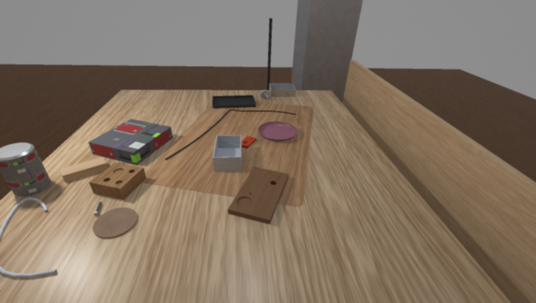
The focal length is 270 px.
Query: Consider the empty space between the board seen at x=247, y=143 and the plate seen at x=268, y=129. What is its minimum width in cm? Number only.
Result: 1.9
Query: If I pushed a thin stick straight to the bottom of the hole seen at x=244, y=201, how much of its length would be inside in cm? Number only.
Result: 0.4
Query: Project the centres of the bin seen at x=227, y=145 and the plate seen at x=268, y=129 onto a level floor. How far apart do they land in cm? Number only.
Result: 22.2
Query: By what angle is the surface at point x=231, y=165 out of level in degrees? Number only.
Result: 90
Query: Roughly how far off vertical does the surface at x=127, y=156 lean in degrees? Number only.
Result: 0
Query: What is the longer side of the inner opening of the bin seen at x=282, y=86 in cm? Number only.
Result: 11.0
